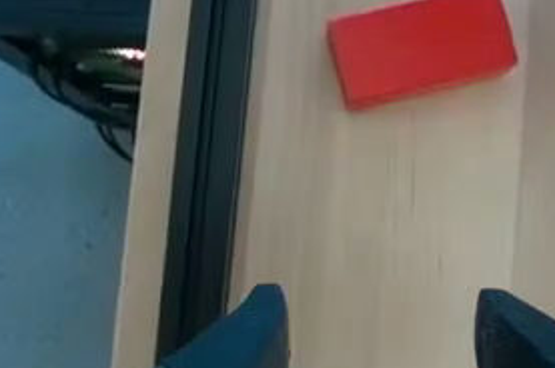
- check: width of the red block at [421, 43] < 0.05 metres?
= Yes.
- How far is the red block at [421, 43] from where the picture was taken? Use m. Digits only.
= 0.220
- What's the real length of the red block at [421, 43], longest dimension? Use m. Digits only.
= 0.063
